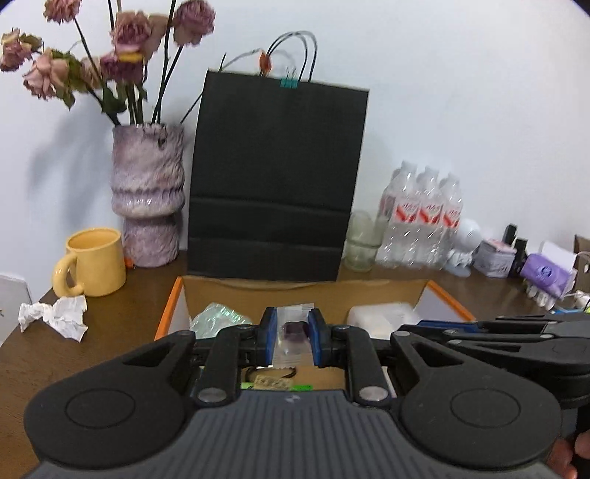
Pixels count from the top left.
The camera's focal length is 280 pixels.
What depth would a depth sensor at the camera report for point column 231, row 227? Reply in plain English.
Close to 418 millimeters.
what depth is point column 165, row 380 at
Reply in plain English.
61 millimeters.
Depth comparison between point column 238, row 94 and point column 400, row 112: which is farther? Reply in plain English.
That's point column 400, row 112.
How far apart are point column 238, row 94 and point column 231, row 227 in real space, point to point? Reply in plain English.
It comes to 204 millimeters.
Checking: how far is point column 259, row 195 from my camera right now? Reply in plain English.
Estimated at 409 millimeters.
Along the viewing direction, how far away is point column 124, row 283? Reply in plain English.
It's roughly 370 millimeters from the lens.
